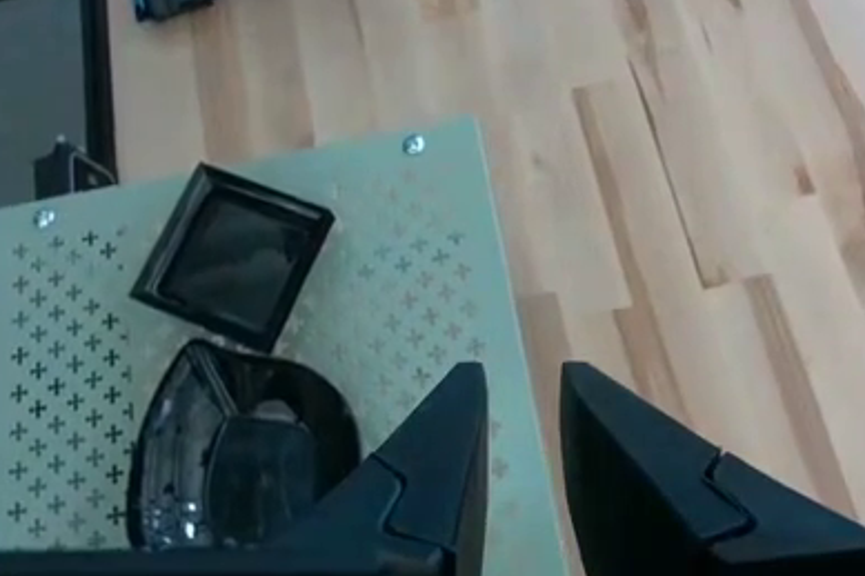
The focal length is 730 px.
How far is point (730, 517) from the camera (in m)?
0.06
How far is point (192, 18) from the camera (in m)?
0.54
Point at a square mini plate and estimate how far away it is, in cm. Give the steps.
Pixel: (243, 234)
Opposite edges: (200, 326), (264, 187)
Size in the image = √((264 - 200)² + (326 - 187)²) = 153 px
Real size ≈ 6.3 cm
Depth = focal length · real size / size in the image = 730 · 6.3 / 153 = 30.1 cm
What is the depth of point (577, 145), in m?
0.48
